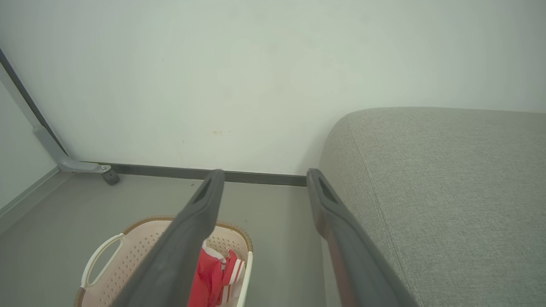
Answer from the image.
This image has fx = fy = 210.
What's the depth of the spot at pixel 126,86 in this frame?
59 cm.
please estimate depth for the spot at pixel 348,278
6 cm.
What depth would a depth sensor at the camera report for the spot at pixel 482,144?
29 cm.
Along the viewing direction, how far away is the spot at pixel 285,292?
48 cm.
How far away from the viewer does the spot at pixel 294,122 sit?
59 cm.
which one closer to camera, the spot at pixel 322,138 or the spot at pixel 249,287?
The spot at pixel 249,287.
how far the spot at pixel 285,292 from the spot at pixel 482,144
47 cm.
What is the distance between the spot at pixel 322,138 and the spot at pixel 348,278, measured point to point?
58 cm.
